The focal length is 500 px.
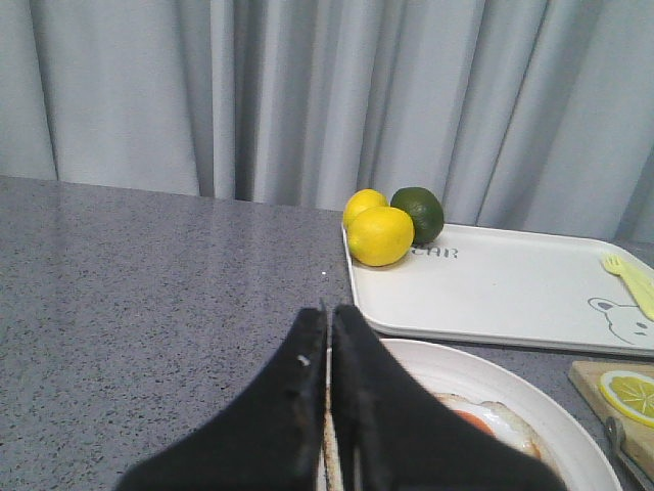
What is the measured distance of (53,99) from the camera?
0.68 m

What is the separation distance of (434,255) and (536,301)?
0.420ft

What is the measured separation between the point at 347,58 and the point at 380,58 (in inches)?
1.90

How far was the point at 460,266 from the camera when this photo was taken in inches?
22.95

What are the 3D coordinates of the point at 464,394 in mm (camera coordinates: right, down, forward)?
(97, 122, 360)

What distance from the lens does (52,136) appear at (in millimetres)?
691

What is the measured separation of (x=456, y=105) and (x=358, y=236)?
260mm

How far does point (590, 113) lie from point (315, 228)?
0.44 meters

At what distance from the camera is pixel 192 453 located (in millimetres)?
61

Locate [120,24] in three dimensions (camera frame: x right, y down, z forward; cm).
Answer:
(-25.8, -24.6, 62.7)

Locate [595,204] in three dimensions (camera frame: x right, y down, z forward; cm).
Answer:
(40.5, -2.8, 76.5)

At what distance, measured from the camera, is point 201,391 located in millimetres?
345

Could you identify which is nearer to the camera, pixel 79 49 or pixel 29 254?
pixel 29 254

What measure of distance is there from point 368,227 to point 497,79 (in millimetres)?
300

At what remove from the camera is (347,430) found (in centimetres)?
8.6

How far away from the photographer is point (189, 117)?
69.0cm

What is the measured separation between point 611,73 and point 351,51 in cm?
37.6

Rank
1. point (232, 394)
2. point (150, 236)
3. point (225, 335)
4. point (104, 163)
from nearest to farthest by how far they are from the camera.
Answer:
point (232, 394)
point (225, 335)
point (150, 236)
point (104, 163)

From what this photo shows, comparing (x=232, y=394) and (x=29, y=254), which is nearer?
(x=232, y=394)

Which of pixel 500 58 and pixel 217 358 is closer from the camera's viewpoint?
pixel 217 358

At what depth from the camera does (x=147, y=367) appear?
0.36m

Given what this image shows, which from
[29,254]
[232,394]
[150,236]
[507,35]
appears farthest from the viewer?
[507,35]

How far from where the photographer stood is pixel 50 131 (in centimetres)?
68.8
